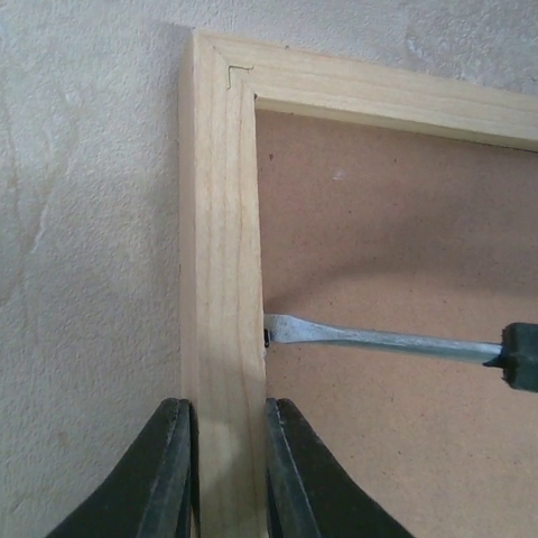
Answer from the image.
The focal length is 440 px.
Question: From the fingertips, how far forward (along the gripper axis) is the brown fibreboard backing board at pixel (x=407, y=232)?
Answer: 3.9 cm.

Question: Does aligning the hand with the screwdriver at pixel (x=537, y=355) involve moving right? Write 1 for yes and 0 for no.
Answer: 1

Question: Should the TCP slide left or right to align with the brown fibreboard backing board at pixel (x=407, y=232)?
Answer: Right.

